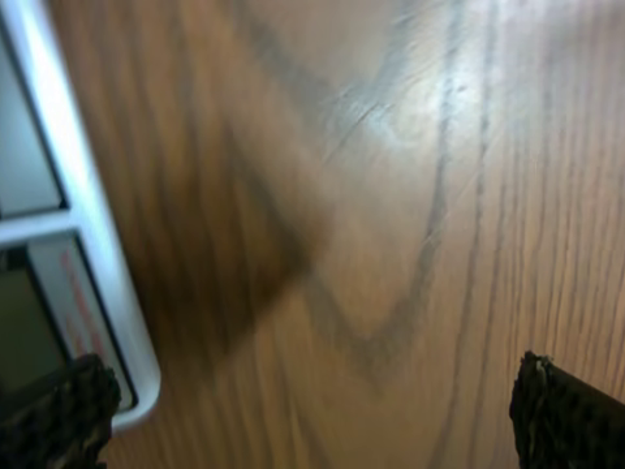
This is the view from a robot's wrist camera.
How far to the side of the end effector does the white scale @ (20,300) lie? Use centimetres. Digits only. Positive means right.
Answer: -8.8
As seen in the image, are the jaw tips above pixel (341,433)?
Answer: yes
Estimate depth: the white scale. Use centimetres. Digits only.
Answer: 12.4
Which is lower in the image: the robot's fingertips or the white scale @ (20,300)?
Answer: the robot's fingertips
